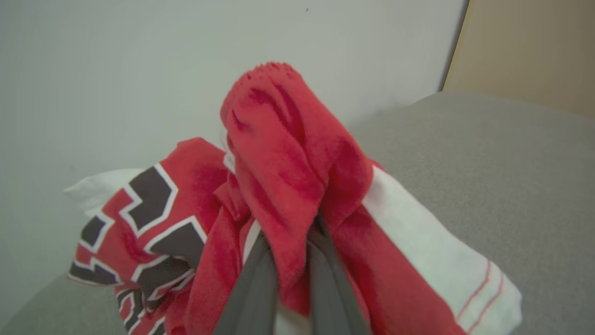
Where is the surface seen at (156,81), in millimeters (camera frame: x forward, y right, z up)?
(278, -177, 131)

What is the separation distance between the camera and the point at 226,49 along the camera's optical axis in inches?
12.36

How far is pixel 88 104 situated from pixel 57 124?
0.038 metres

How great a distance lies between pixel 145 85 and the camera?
273mm

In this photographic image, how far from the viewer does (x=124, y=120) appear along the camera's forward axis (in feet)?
0.903

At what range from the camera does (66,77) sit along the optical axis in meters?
0.223

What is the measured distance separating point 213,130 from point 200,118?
29mm

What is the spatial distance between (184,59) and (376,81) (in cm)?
45.5

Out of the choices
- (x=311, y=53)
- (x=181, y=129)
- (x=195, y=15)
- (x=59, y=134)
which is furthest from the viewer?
(x=311, y=53)

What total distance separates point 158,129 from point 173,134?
0.77 inches

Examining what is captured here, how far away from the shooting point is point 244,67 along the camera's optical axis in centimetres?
34.1

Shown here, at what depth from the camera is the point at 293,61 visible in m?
0.390

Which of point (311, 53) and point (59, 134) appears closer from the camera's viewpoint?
point (59, 134)

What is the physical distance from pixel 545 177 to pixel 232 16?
0.438 meters

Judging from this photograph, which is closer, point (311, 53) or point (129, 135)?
point (129, 135)

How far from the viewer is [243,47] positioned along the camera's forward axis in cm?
32.7

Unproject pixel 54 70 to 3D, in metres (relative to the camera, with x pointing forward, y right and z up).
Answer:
(0.214, -0.248, 0.119)

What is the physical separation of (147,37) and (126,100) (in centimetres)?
7.7

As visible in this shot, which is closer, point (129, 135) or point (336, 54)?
point (129, 135)

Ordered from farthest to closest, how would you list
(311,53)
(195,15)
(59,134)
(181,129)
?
1. (311,53)
2. (181,129)
3. (195,15)
4. (59,134)

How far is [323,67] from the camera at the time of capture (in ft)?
1.442

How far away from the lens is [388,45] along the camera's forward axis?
0.535 m

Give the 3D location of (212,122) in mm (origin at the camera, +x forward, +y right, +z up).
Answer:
(349, -132, 99)
